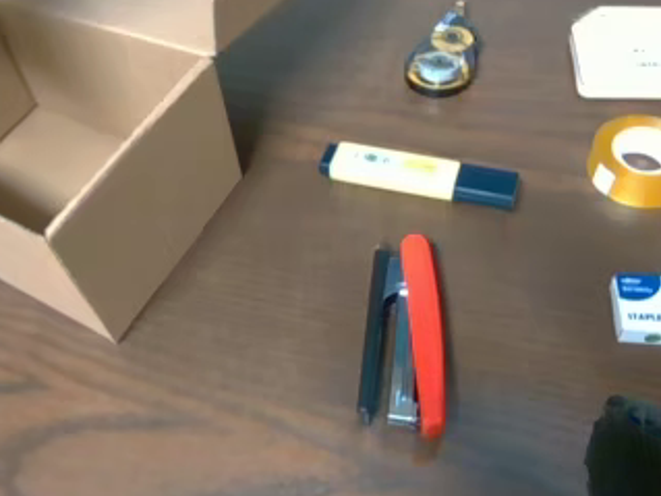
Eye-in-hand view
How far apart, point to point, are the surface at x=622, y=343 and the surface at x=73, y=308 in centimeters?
Estimated: 28.2 centimetres.
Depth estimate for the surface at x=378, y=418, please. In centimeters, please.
Somewhere near 33.5 centimetres.
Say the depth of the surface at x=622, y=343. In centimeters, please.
Maybe 34.9 centimetres.
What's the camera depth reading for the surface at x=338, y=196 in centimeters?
Roughly 41.6 centimetres from the viewpoint.
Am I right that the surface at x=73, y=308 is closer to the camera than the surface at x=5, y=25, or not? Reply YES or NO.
YES.
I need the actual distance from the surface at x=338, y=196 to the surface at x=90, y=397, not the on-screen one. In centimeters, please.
Around 18.5 centimetres, point to point.
